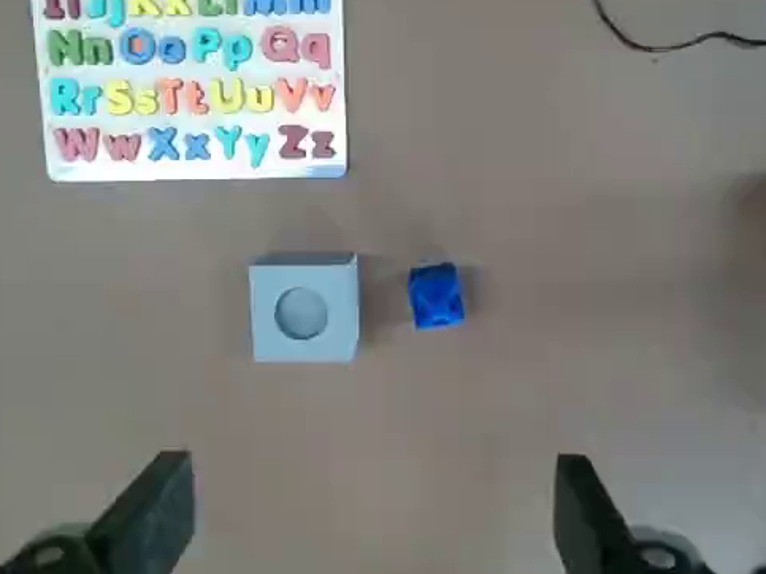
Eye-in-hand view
From the fingertips, the distance to the grey block at x=303, y=294 comes to 418 millimetres.
Along the tool axis, the blue toy at x=433, y=286 sits beyond the tool tip by 410 millimetres.
The sideways correction needed to align the end effector with the blue toy at x=433, y=286 is 23 millimetres right.
